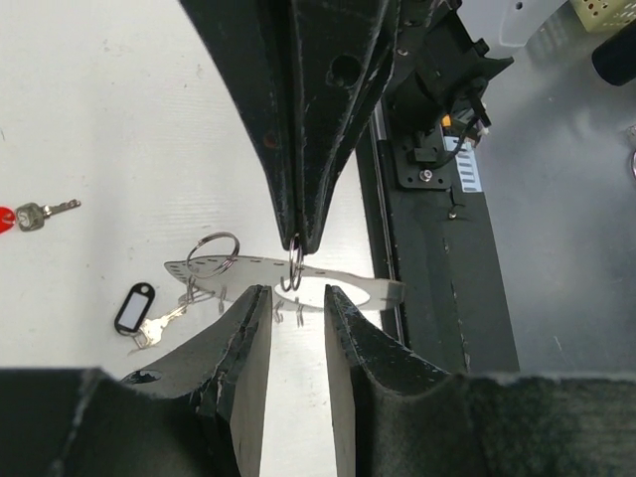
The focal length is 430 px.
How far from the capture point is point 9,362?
0.33 meters

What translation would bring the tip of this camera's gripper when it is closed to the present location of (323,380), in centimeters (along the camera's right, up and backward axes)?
(1.2, -11.3, -25.4)

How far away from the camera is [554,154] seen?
1.910ft

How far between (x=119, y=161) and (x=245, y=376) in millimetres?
382

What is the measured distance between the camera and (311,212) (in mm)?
151

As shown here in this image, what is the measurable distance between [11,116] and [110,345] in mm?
231

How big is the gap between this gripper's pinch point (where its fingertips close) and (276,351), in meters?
0.27

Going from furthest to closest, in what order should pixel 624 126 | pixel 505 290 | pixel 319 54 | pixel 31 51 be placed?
1. pixel 624 126
2. pixel 505 290
3. pixel 31 51
4. pixel 319 54

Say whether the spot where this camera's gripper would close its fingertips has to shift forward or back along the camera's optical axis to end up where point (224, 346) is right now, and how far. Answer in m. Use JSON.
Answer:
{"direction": "back", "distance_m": 0.060}

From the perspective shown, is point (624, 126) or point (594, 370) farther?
point (624, 126)

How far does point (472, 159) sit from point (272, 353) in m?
0.34

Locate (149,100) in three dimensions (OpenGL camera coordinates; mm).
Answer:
(-171, 139, -430)

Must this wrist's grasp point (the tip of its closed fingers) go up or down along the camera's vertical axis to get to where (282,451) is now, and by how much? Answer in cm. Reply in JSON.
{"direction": "down", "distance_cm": 16.8}

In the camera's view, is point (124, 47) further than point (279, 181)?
Yes

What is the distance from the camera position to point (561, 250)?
21.21 inches

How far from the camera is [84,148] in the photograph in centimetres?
39.7

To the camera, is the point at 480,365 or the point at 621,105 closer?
the point at 480,365

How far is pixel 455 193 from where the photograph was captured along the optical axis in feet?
1.67

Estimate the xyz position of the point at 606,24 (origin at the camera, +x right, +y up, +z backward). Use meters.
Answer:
(0.437, 0.325, -0.666)

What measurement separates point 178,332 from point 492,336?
12.81 inches

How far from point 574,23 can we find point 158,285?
717 mm

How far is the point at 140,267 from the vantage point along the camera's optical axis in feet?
1.25

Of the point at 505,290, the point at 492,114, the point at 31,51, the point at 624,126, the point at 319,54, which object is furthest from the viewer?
the point at 624,126

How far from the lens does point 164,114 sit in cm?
43.0

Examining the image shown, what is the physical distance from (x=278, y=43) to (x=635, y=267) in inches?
24.76

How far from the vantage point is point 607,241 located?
1.861 ft

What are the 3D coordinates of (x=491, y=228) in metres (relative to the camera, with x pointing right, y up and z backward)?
(0.204, 0.012, -0.515)
